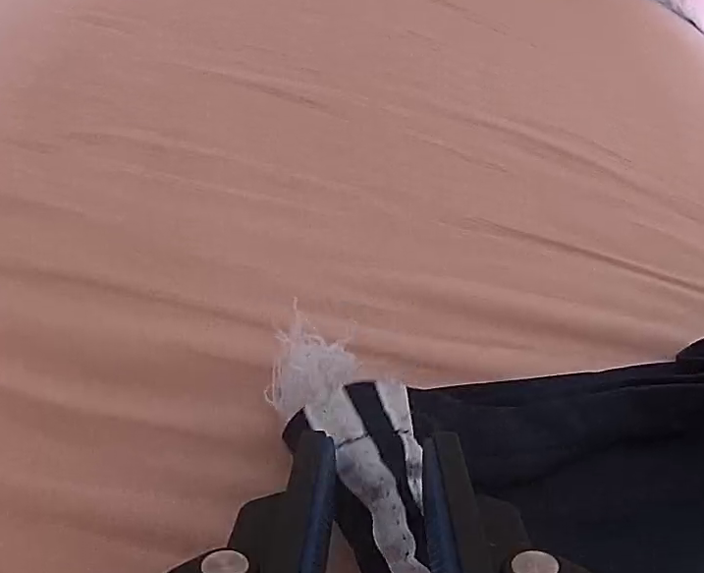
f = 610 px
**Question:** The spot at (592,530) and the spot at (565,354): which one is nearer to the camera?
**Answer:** the spot at (592,530)

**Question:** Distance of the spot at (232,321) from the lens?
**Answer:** 6.4 inches

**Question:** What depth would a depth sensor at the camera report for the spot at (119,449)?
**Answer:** 5.2 inches

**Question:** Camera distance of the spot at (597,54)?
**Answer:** 14.9 inches

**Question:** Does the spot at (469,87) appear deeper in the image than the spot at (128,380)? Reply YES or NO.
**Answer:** YES

